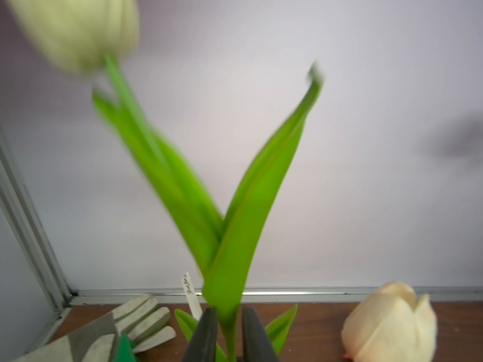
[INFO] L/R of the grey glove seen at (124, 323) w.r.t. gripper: left
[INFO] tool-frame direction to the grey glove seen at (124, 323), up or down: down
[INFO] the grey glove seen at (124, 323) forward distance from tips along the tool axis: 7.5 inches
